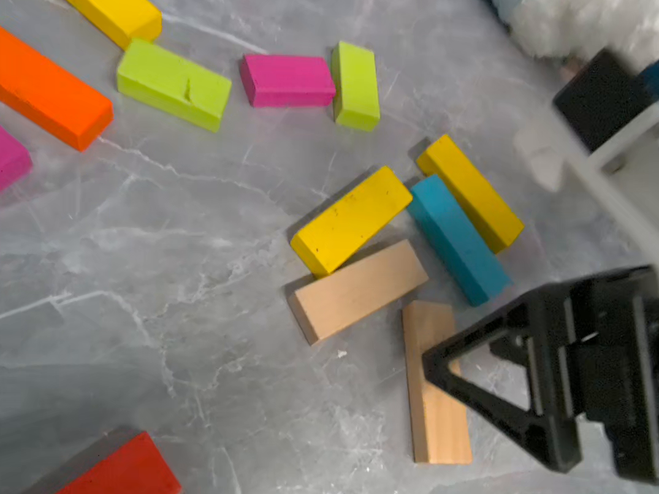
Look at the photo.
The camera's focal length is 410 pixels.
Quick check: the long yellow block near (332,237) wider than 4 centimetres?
no
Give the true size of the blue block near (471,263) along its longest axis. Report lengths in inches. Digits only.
4
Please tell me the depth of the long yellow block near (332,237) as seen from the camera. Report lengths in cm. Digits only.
25
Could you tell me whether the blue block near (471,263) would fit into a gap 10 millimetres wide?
no
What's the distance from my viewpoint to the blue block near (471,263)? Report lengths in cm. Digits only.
28
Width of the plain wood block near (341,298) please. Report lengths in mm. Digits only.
30
